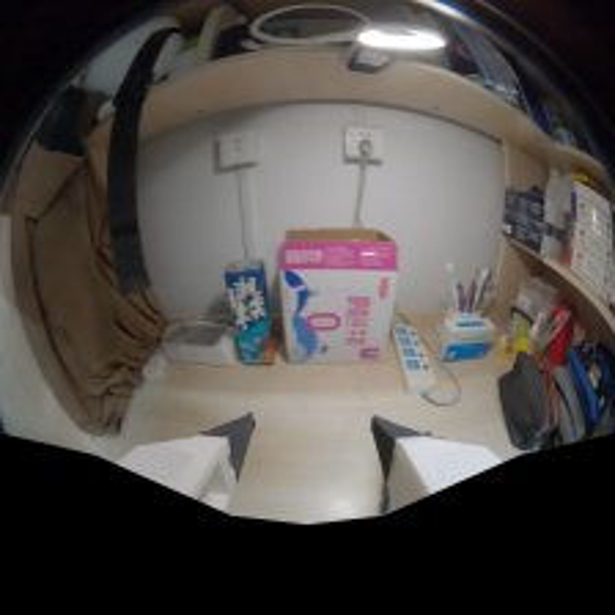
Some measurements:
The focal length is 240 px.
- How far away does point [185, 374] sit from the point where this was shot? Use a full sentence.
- From the viewpoint of this photo, point [185, 374] is 0.518 m away.
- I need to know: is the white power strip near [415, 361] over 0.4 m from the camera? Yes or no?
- yes
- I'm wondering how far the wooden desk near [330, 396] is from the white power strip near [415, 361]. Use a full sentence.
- In the real scene, the white power strip near [415, 361] and the wooden desk near [330, 396] are separated by 0.205 m, point to point.
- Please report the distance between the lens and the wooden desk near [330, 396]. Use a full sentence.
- Relative to the camera, the wooden desk near [330, 396] sits at a depth of 0.460 m.
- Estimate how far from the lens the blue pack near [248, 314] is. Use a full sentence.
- Along the camera's viewing axis, the blue pack near [248, 314] is 0.473 m out.
